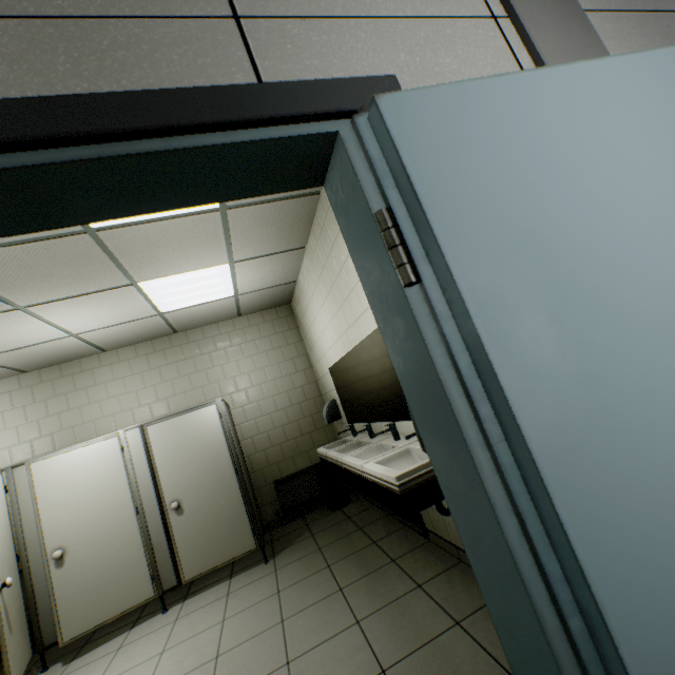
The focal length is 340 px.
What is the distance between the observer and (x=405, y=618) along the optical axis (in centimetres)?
218

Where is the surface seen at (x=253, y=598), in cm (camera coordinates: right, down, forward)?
(-78, 244, 316)

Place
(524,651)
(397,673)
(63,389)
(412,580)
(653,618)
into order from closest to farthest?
(653,618)
(524,651)
(397,673)
(412,580)
(63,389)

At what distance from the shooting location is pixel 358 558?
320 cm

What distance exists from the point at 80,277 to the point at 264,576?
3.47m

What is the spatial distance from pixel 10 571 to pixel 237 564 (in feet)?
7.06

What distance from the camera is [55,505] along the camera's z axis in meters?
3.46

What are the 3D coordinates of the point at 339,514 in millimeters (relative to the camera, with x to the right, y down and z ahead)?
(22, 2411, 4605)

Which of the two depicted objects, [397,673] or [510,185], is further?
[397,673]

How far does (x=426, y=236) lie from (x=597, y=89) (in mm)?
632

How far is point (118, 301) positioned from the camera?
3.75 m

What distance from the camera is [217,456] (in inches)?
158

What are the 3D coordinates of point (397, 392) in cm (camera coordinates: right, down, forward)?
(50, 47, 284)

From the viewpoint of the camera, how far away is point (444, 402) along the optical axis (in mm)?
720

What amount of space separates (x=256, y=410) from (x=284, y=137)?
5.01 metres

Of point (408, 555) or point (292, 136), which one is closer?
point (292, 136)

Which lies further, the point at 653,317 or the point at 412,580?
the point at 412,580

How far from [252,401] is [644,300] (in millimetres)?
5212

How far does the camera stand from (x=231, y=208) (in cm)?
292

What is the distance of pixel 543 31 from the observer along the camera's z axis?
1.06 meters

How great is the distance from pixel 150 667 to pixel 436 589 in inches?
92.5

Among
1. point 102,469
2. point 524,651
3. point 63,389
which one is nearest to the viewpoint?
point 524,651

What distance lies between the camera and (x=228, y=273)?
4035mm
